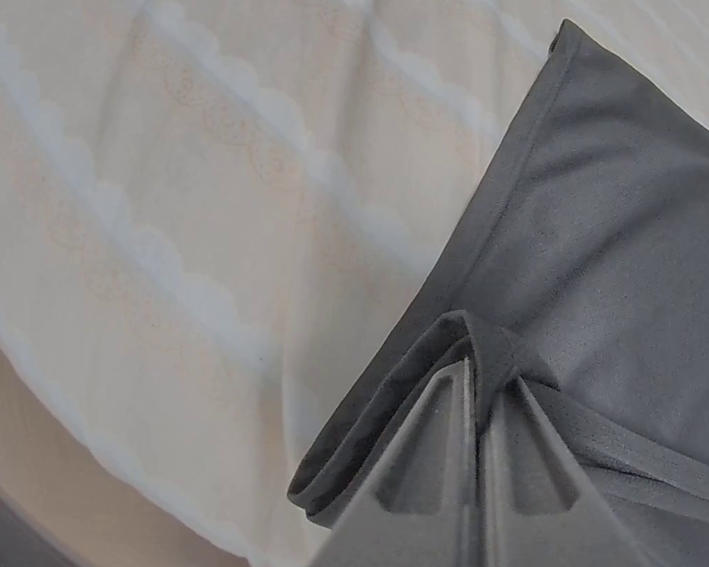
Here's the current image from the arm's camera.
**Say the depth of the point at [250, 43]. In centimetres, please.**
about 15.2 cm

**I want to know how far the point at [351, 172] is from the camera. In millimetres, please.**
about 151 mm

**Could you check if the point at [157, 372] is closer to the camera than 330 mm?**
yes

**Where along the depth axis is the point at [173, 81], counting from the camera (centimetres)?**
about 14.7 cm

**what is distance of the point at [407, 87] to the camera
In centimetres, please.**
about 15.8 cm

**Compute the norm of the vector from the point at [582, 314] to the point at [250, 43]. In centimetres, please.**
about 20.4 cm

